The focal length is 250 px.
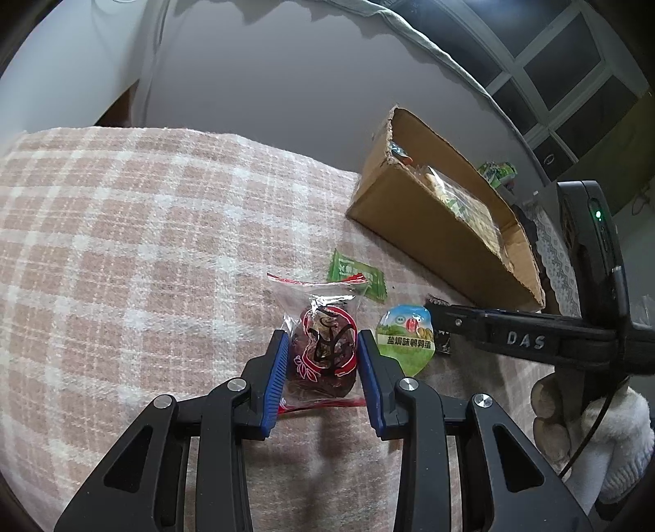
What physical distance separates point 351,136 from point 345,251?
0.58 metres

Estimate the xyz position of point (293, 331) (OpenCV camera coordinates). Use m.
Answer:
(-0.014, 0.029, 0.122)

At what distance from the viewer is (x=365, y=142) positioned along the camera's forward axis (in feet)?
2.16

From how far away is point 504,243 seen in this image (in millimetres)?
314

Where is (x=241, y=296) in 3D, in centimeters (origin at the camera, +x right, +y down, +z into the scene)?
(-4.5, 1.4, 13.3)

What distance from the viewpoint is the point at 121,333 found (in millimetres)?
92

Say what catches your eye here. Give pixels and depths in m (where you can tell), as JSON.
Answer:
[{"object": "pink plaid cloth", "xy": [143, 246], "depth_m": 0.116}, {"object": "round foil-lidded cup", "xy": [405, 340], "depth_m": 0.152}, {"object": "green candy", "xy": [356, 278]}, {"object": "white sleeve", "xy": [622, 447]}, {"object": "dark red dried fruit", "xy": [324, 352], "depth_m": 0.110}]

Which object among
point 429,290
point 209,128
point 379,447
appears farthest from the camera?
point 209,128

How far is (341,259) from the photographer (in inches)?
6.83

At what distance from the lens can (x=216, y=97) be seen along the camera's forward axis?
0.46 metres

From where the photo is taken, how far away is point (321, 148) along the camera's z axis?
0.67 m

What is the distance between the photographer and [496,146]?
0.66 m

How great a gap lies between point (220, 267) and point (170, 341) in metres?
0.05

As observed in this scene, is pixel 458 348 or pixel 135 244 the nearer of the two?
pixel 135 244

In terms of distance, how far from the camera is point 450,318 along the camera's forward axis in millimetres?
155

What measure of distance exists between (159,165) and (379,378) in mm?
186

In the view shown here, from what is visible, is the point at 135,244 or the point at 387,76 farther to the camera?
the point at 387,76

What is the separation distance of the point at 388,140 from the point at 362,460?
8.52 inches
